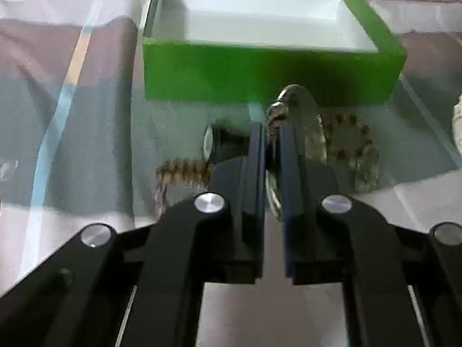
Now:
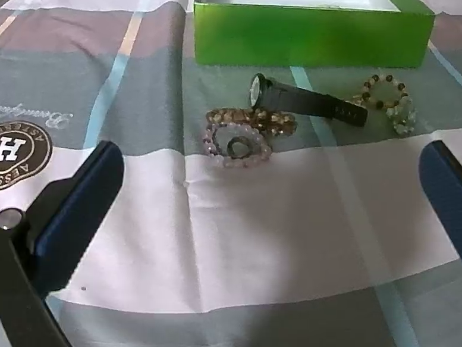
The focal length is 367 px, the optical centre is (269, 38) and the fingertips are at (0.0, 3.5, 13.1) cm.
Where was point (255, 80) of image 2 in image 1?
[209, 131]
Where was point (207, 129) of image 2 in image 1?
[157, 189]
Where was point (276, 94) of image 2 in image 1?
[230, 149]
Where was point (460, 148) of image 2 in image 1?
[423, 203]
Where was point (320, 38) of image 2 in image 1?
[282, 76]
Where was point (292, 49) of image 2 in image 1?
[250, 84]
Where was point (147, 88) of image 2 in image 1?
[95, 131]
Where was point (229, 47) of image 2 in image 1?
[182, 78]
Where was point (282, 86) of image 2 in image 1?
[236, 134]
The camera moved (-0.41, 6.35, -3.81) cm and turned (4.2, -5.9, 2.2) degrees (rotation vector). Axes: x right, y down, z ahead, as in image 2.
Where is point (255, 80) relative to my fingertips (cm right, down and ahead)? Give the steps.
Same point in image 1: (209, 131)
Lens distortion: small
Without the rotation = (209, 131) rotated by (-4.2, 5.9, -2.2) degrees = (251, 161)
Disparity in y = 161 − 80 = 81 px
Pixels from centre = 161 − 38 = 123 px
Depth = (focal length × move down − pixels from centre × move ahead) / disparity = (367 × 6.35 − 123 × (-3.81)) / 81 = (2330.45 − (-468.63)) / 81 = 2799.08 / 81 = 34.6 cm
Right of the camera = (x − centre x) × depth / focal length = (255 − 269) × 34.6 / 367 = -1.3 cm
Down from the camera = (y − centre y) × depth / focal length = (80 − 38) × 34.6 / 367 = 4.0 cm
From the fingertips = (right, down, depth) − fingertips = (-1.3, 4.0, 34.6) − (0.0, 3.5, 13.1) = (-1.3, 0.5, 21.5) cm
Between the fingers? no
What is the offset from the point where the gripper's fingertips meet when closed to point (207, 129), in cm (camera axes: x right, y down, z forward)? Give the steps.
Same point in image 1: (157, 189)
Lens distortion: too large to triangulate
Depth ≈ 30.3 cm
Right of the camera ≈ -5.3 cm
Down from the camera ≈ 7.8 cm
From the fingertips = (right, down, depth) − fingertips = (-5.3, 7.8, 30.3) − (0.0, 3.5, 13.1) = (-5.3, 4.3, 17.2) cm
Between the fingers? no
